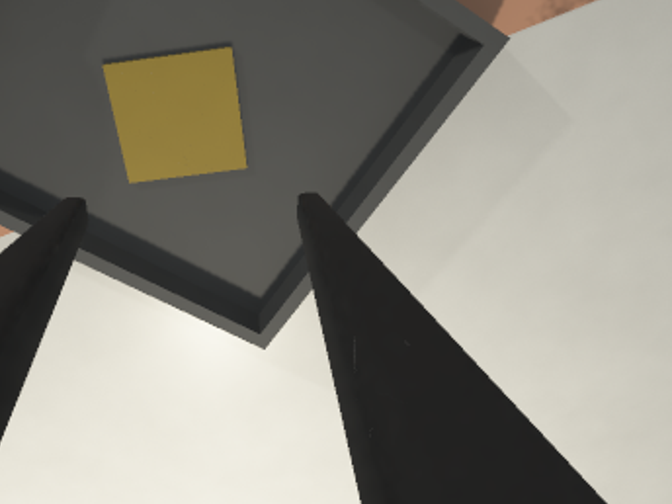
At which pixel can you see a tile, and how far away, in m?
(176, 114), 0.232 m

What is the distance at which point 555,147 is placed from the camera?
0.925ft

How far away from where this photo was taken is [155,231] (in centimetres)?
26.1

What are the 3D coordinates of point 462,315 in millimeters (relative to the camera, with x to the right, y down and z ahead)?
(64, 32, 326)

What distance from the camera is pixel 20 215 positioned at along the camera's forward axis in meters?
0.23

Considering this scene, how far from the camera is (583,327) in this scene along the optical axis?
0.34m

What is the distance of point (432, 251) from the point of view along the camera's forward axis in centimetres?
30.0

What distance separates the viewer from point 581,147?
0.28 metres

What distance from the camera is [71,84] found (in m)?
0.22

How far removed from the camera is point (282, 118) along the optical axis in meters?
0.24

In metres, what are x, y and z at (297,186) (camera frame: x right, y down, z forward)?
(-0.019, -0.032, 0.264)

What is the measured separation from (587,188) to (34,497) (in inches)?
14.60
